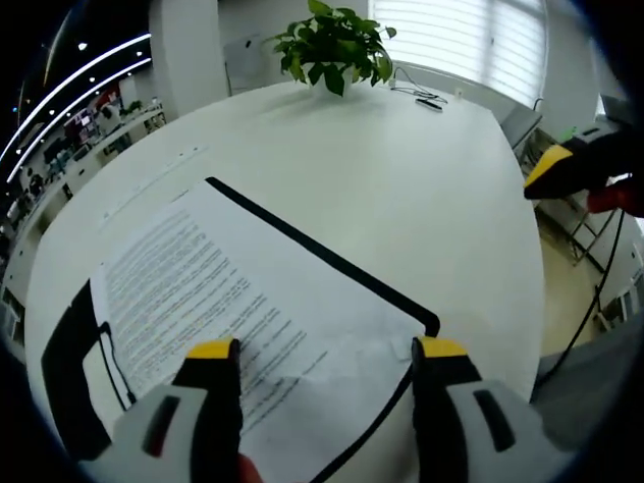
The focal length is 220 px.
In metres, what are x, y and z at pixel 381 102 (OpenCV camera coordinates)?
(0.188, -0.444, 0.562)

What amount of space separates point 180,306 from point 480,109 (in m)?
1.505

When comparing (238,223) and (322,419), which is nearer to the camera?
(322,419)

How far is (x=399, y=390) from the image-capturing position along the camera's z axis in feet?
0.340

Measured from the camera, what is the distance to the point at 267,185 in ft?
0.805

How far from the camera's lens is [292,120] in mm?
418

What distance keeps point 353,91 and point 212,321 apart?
0.883m

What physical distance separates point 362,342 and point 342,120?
1.417 feet

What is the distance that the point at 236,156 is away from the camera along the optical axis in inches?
12.20

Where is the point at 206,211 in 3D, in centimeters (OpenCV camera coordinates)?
(-12.6, -3.3, 20.9)

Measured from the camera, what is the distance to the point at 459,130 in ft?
1.385

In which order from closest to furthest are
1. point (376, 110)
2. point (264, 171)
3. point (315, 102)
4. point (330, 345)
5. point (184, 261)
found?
point (330, 345), point (184, 261), point (264, 171), point (376, 110), point (315, 102)

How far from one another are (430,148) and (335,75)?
350 millimetres

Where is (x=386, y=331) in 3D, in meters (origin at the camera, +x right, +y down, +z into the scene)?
(0.041, 0.057, 0.123)

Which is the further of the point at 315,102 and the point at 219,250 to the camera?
the point at 315,102

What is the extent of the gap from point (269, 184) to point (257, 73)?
3070mm

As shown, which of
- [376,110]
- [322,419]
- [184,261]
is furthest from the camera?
[376,110]

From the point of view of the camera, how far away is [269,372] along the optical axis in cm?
10.7

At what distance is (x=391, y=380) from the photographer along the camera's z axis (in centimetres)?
10.1

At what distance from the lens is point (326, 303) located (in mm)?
138

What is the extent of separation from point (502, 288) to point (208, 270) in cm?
26.1

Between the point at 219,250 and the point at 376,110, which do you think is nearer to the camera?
the point at 219,250

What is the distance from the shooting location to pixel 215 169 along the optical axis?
0.286m
